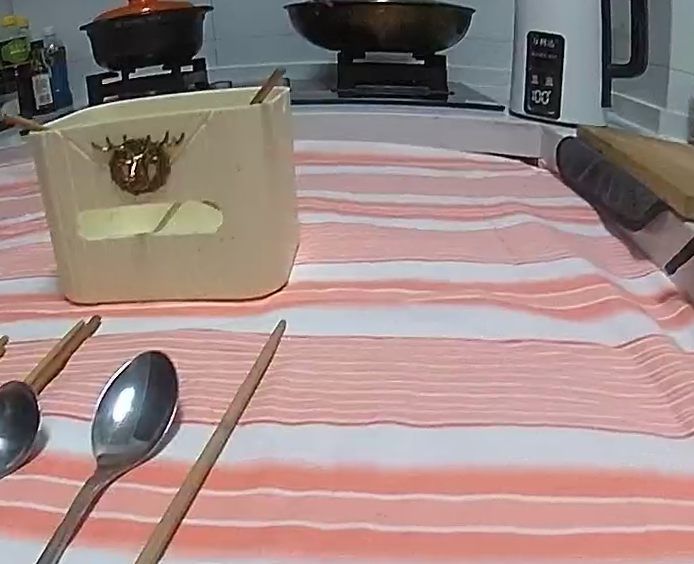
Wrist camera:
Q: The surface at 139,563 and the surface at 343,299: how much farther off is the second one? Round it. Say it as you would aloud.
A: eight inches
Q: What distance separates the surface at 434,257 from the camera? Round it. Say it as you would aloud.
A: eighteen inches
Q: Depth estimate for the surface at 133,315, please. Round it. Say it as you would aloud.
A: fifteen inches
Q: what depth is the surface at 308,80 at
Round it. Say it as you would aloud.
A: forty-eight inches
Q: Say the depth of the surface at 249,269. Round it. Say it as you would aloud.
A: fifteen inches
